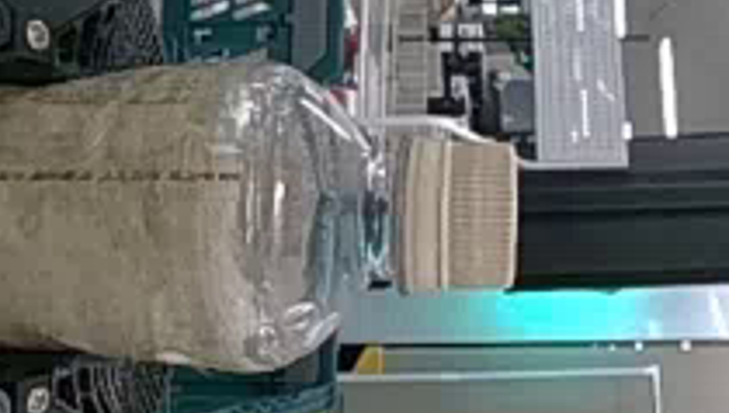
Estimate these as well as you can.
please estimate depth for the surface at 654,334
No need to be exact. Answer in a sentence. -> The depth of the surface at 654,334 is 2.19m.
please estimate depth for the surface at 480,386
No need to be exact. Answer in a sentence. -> The depth of the surface at 480,386 is 2.24m.
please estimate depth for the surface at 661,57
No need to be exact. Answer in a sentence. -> The depth of the surface at 661,57 is 6.62m.
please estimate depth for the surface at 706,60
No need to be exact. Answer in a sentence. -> The depth of the surface at 706,60 is 5.36m.
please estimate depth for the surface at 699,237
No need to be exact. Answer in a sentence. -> The depth of the surface at 699,237 is 1.54m.
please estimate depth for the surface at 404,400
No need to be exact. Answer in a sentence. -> The depth of the surface at 404,400 is 2.28m.
